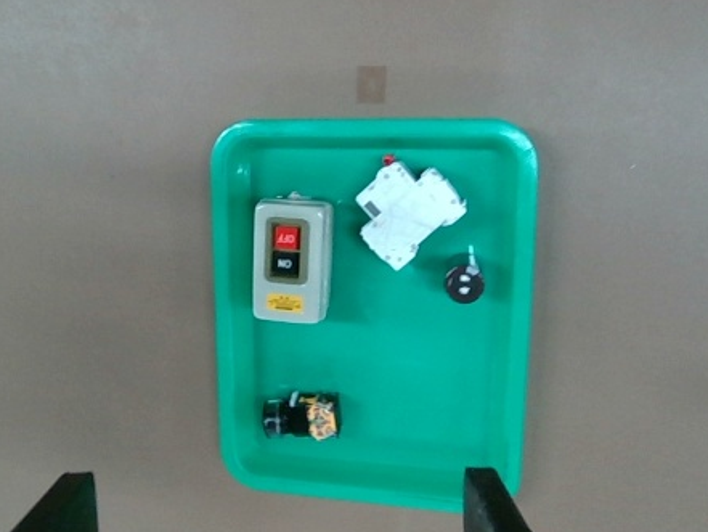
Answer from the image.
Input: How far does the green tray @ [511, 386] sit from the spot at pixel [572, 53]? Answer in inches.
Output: 10.3
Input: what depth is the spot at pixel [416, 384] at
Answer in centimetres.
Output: 55.0
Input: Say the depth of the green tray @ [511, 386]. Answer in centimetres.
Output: 50.7
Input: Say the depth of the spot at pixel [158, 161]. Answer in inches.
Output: 21.5
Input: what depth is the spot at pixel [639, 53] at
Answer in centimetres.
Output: 46.6
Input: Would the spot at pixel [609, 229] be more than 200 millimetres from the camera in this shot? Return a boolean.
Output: True
